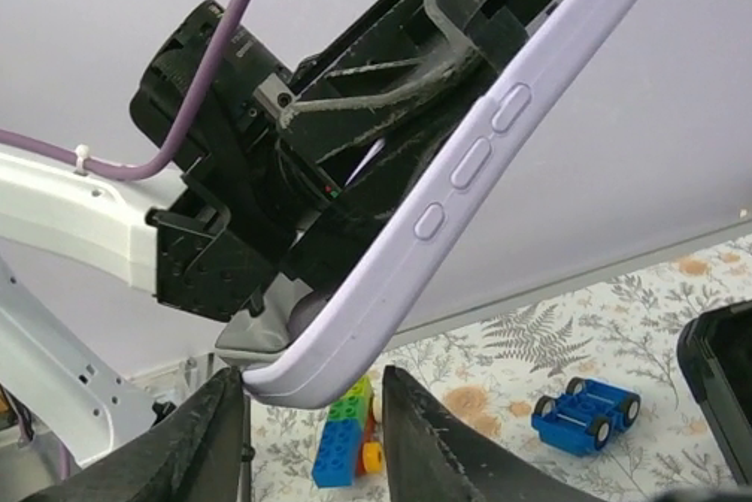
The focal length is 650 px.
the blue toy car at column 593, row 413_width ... 7.4 cm
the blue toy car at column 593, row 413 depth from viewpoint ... 53.8 cm
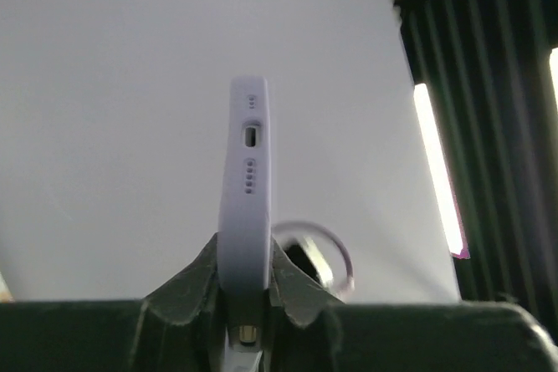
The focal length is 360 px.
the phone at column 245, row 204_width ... 1.2 cm
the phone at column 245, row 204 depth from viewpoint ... 9.1 cm
